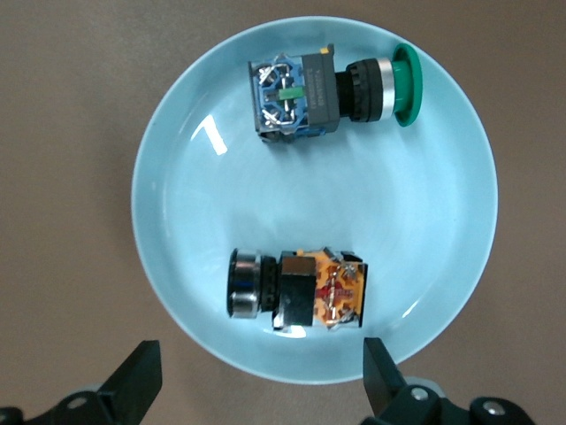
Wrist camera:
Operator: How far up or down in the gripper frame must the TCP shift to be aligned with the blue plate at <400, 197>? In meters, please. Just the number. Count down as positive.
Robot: -0.070
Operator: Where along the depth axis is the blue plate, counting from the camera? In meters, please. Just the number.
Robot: 0.189
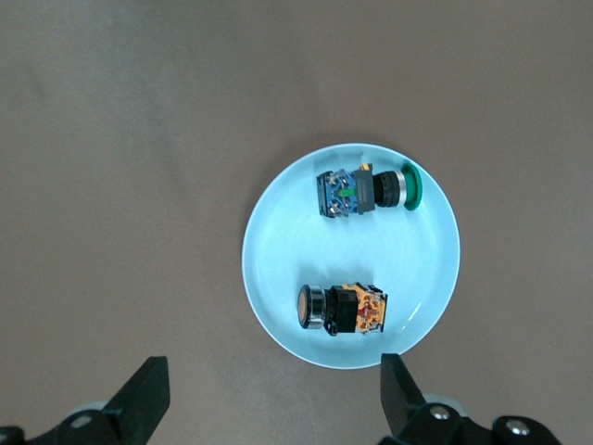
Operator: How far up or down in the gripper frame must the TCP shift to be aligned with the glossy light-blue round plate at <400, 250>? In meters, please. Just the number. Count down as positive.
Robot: -0.028
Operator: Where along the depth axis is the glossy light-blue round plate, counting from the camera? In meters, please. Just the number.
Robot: 0.314
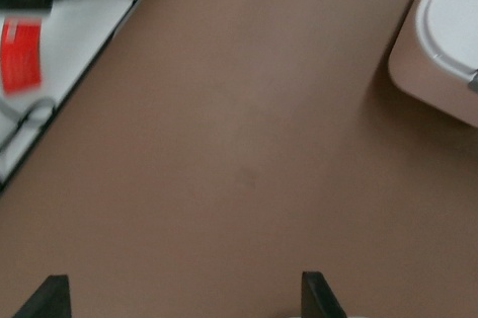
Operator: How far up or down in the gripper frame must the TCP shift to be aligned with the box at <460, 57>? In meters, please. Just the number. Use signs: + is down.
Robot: -0.122
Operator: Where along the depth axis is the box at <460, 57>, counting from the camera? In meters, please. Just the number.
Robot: 0.437
